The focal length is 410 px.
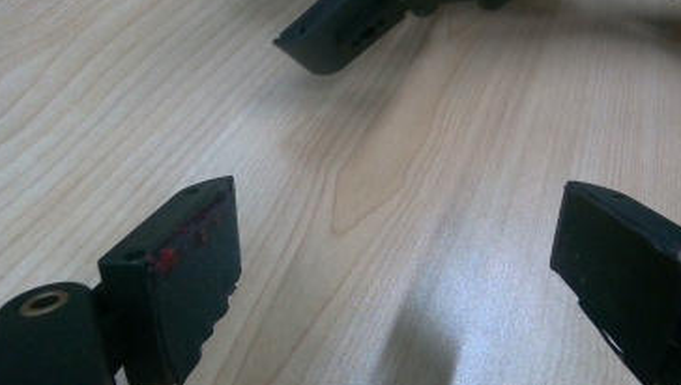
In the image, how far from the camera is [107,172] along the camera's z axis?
0.137m

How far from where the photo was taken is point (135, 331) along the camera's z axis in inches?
2.62

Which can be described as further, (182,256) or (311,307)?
(311,307)

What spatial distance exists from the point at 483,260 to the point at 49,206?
0.140 metres

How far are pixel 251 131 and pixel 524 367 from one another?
0.400ft

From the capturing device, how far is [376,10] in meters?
0.129

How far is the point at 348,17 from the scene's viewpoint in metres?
0.131

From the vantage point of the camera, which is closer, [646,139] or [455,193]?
[455,193]

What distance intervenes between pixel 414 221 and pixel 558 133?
3.41 inches

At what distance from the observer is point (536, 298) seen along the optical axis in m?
0.133

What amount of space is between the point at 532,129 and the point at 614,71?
0.077 meters

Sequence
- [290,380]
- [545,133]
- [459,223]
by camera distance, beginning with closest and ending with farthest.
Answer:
[290,380], [459,223], [545,133]

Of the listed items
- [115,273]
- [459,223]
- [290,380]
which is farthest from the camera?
[459,223]

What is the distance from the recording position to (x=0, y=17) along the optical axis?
16.6cm

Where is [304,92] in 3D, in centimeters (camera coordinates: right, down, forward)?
(-1.5, -4.1, 16.8)

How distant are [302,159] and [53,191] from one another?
0.260 ft

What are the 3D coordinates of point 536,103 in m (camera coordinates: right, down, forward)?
(0.091, -0.041, 0.184)

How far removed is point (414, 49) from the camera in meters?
0.192

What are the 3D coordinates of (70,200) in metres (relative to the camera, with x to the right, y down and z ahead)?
(-0.084, 0.003, 0.130)

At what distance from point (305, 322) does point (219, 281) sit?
41mm

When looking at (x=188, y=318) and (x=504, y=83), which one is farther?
(x=504, y=83)

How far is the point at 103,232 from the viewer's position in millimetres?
126

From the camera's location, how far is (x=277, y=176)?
0.145 m
